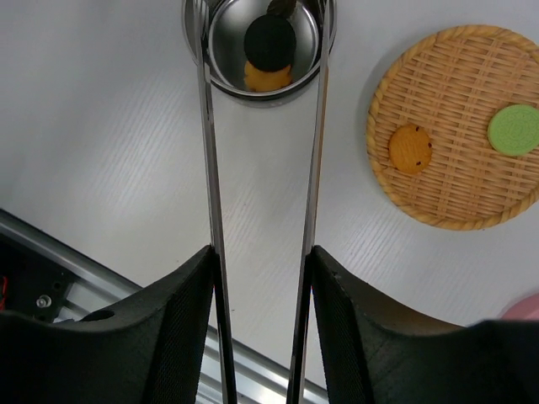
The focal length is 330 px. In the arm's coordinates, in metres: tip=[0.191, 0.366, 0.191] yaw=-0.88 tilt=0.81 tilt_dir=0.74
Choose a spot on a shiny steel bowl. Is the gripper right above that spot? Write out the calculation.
Shiny steel bowl: at (221, 52)
Where the gripper would land: (272, 213)
Error right in the picture ≈ -0.048 m
Error up in the picture ≈ 0.150 m
Picture right, in the arm's axes = (cos(yaw), sin(yaw)) = (cos(-0.88), sin(-0.88)) = (0.637, -0.771)
Picture up, in the arm's axes = (-sin(yaw), cos(yaw)) = (0.771, 0.637)
Move = error right × picture right + error up × picture up = -0.048 × (0.637, -0.771) + 0.150 × (0.771, 0.637) = (0.085, 0.133) m
Target = tip + move = (0.191, 0.366) + (0.085, 0.133) = (0.276, 0.499) m
Length of the move = √(0.085² + 0.133²) = 0.158 m
Lined up (within 0.02 m)? 0.158 ≥ 0.02, so no
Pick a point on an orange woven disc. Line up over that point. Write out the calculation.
Orange woven disc: at (459, 181)
Where the gripper would land: (272, 213)
Error right in the picture ≈ 0.173 m
Error up in the picture ≈ 0.032 m
Picture right, in the arm's axes = (cos(yaw), sin(yaw)) = (cos(-0.88), sin(-0.88)) = (0.637, -0.771)
Picture up, in the arm's axes = (-sin(yaw), cos(yaw)) = (0.771, 0.637)
Move = error right × picture right + error up × picture up = 0.173 × (0.637, -0.771) + 0.032 × (0.771, 0.637) = (0.135, -0.113) m
Target = tip + move = (0.191, 0.366) + (0.135, -0.113) = (0.326, 0.253) m
Length of the move = √(0.135² + (-0.113)²) = 0.176 m
Lined up before the move (within 0.02 m)? 0.176 ≥ 0.02, so no
